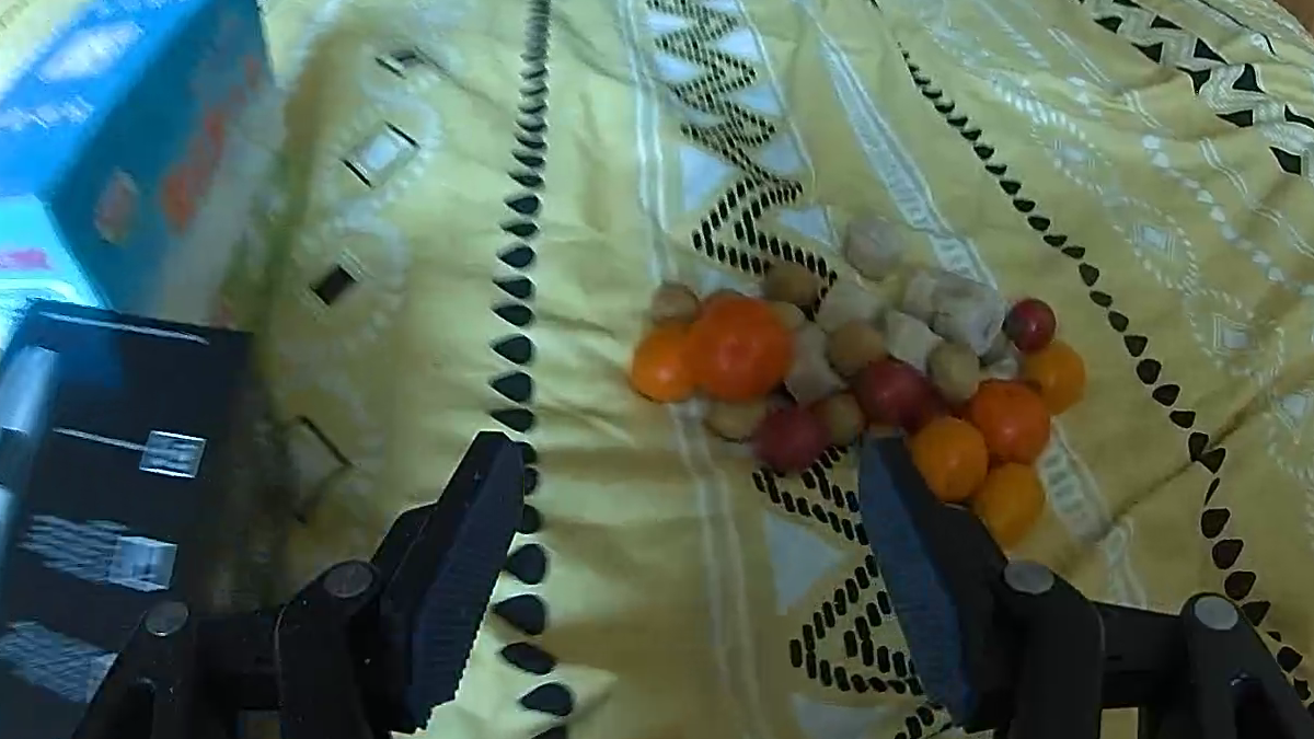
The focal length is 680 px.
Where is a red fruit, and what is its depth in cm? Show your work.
Pixel: (794, 438)
Endpoints: (765, 464), (816, 413)
Size in the image = sqrt((816 - 765)^2 + (464 - 413)^2) = 72 px
Real size ≈ 2.9 cm
Depth = focal length * real size / size in the image = 680 * 2.9 / 72 = 27.4 cm
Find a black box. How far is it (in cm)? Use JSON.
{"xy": [154, 448], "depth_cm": 12.3}
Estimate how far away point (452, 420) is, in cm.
24.9
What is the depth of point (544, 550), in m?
0.210
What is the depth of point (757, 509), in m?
0.249
